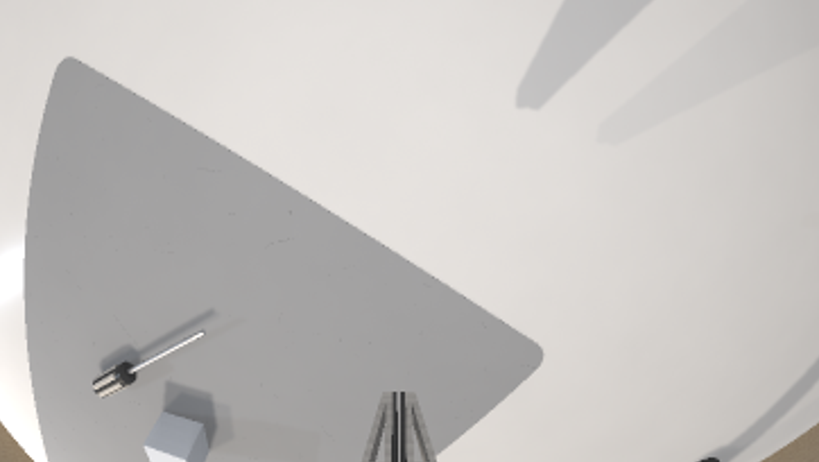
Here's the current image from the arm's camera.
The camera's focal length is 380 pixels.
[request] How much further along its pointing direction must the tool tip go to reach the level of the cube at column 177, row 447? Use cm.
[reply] 4.4 cm
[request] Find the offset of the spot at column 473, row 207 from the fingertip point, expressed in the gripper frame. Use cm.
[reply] right by 3.3 cm / up by 3.1 cm / forward by 7.7 cm
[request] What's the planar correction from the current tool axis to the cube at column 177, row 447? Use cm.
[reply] left by 14.4 cm / down by 11.4 cm
